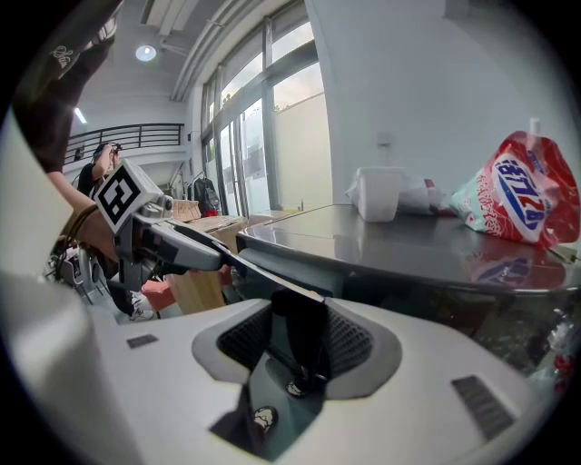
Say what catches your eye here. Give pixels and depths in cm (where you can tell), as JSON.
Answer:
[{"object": "red detergent bag", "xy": [517, 195]}, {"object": "white container", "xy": [381, 195], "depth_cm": 20.2}]

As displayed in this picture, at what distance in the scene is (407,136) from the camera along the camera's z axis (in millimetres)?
597

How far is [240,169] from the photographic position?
6.866 feet

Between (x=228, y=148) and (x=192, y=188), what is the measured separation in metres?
1.050

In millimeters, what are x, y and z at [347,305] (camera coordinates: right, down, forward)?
(34, 48, 80)

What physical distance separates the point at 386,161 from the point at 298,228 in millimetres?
880

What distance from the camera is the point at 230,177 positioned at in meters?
2.357

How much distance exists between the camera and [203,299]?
1.547 feet

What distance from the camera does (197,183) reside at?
224.3 cm

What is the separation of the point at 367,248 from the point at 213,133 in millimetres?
3594

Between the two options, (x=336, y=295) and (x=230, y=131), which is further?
(x=230, y=131)

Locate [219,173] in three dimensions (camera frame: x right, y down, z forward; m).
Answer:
(-1.596, -1.230, 2.511)

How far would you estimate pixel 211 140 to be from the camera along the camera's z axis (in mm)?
2615

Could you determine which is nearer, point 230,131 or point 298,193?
point 298,193

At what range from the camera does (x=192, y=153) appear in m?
2.743

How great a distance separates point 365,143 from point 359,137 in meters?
0.056

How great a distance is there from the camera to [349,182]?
0.908 metres

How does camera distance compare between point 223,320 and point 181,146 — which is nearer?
point 223,320
